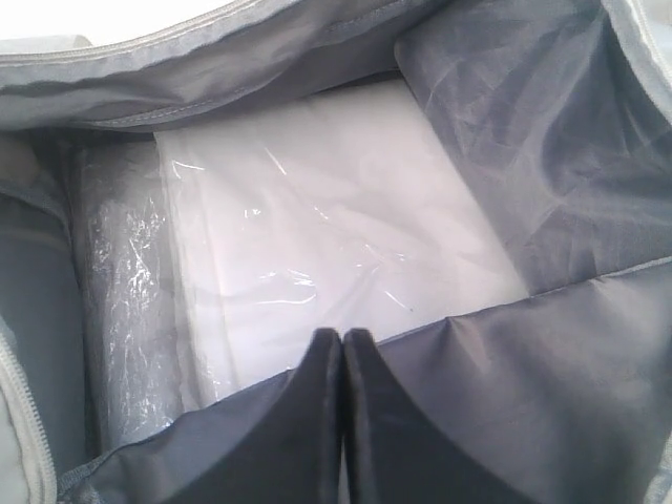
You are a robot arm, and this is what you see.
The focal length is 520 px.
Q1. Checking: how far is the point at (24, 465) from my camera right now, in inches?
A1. 6.5 inches.

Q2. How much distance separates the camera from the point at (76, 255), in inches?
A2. 11.3 inches.

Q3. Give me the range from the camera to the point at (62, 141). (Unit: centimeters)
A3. 29.1 centimeters.

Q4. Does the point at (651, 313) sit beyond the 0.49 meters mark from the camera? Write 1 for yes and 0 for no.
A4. 0

